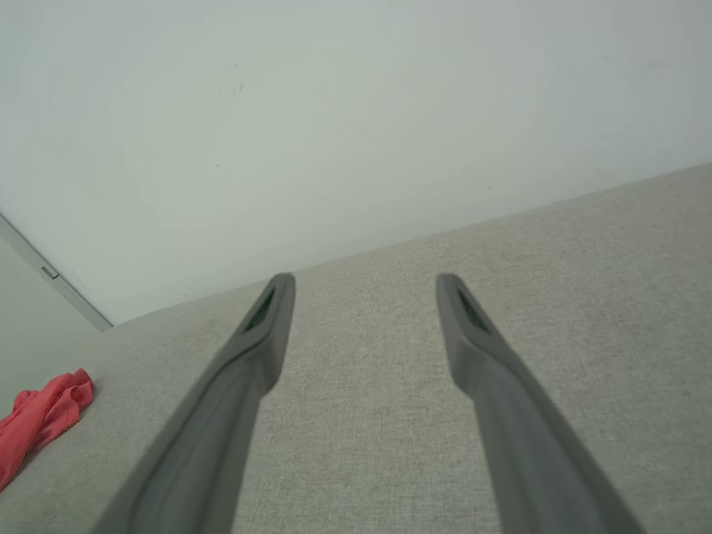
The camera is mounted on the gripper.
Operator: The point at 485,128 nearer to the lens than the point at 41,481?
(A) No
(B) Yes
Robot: (A)
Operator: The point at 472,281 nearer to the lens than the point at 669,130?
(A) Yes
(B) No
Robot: (A)
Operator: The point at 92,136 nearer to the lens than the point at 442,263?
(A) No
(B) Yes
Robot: (A)
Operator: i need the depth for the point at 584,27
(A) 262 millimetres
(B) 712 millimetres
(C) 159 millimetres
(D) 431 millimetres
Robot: (D)
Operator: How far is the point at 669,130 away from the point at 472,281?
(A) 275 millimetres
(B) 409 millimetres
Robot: (B)
